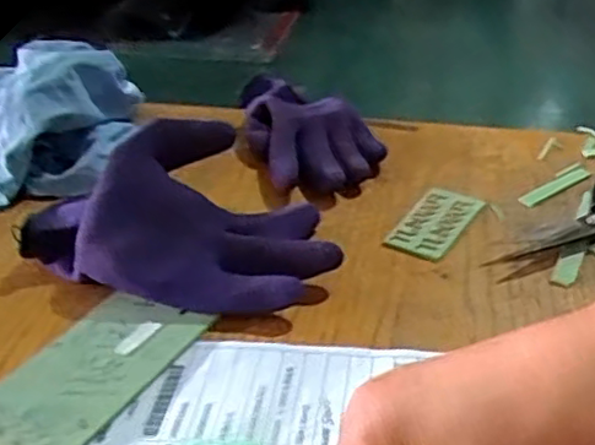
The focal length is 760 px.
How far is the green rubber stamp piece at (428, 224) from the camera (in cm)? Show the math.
Opposite edges: (383, 244), (485, 202)
Actual size: about 7.4 cm
Size in the image = sqrt((485 - 383)^2 + (244 - 202)^2) = 110 px
Distance = focal length * actual size / size in the image = 760 * 7.4 / 110 = 51.1 cm
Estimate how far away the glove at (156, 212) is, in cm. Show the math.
Opposite edges: (18, 251), (342, 251)
Actual size: about 19.2 cm
Size in the image = 342 - 18 = 324 px
Distance = focal length * actual size / size in the image = 760 * 19.2 / 324 = 45.0 cm
